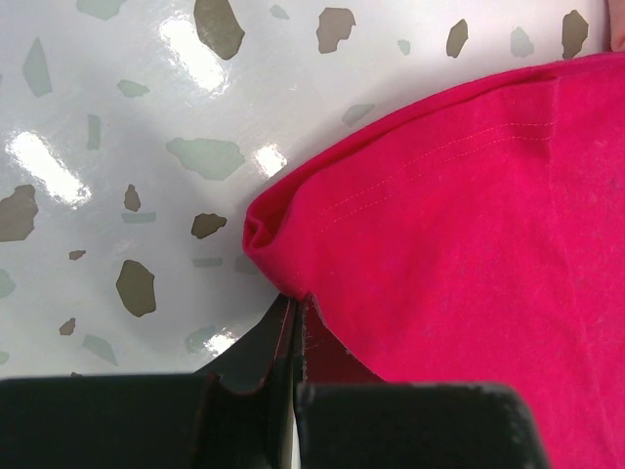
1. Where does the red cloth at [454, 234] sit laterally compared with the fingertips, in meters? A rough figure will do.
0.07 meters to the right
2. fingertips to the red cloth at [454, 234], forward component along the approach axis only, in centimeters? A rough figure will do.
3 centimeters
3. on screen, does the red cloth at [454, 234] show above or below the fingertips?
above
